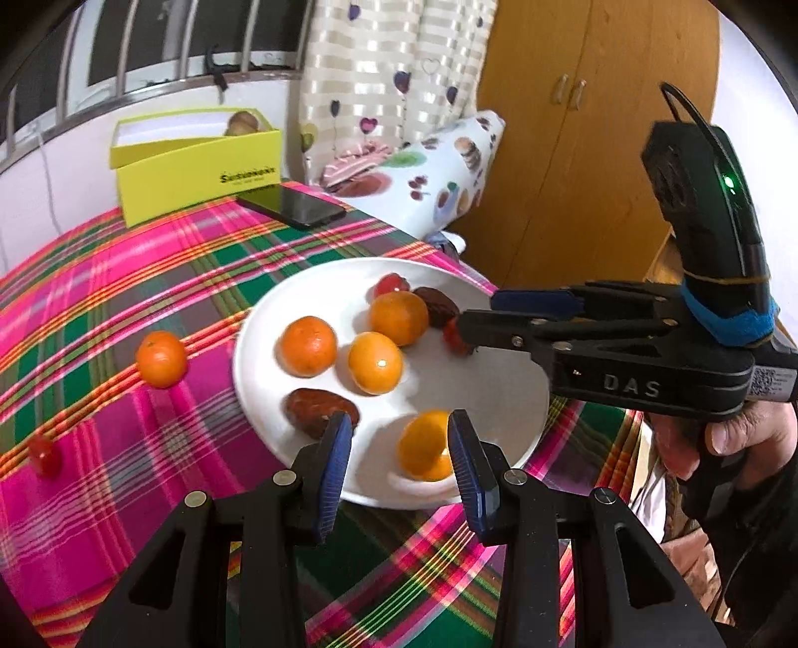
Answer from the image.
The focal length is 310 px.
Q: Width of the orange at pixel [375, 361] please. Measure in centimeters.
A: about 3.4cm
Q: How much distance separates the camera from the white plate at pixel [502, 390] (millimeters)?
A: about 197mm
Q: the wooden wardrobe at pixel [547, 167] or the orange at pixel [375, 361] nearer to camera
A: the orange
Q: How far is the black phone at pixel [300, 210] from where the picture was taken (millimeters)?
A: about 340mm
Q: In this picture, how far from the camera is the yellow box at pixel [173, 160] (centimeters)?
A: about 28.4cm
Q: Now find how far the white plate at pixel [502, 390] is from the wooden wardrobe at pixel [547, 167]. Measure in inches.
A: about 32.4in
